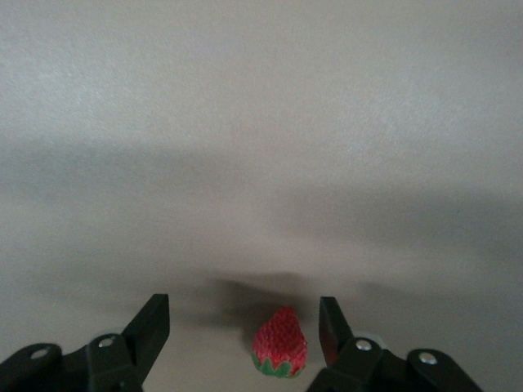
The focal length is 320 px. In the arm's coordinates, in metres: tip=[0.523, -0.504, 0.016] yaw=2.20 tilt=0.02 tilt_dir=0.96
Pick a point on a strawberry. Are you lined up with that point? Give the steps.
Strawberry: pixel (280, 343)
Where the gripper would land: (246, 303)
Gap right in the picture ~ 0.018 m
Gap up in the picture ~ -0.012 m
Picture right, in the arm's axes = (cos(yaw), sin(yaw)) = (cos(2.20), sin(2.20)) = (-0.589, 0.808)
Picture up, in the arm's axes = (-sin(yaw), cos(yaw)) = (-0.808, -0.589)
Move = gap right * picture right + gap up * picture up = 0.018 * (-0.589, 0.808) + (-0.012) * (-0.808, -0.589) = (-0.001, 0.022) m
New position = tip + move = (0.523, -0.504) + (-0.001, 0.022) = (0.522, -0.482) m
Length of the move = sqrt((-0.001)**2 + 0.022**2) = 0.022 m
Lined up (within 0.02 m)? 0.022 >= 0.02, so no
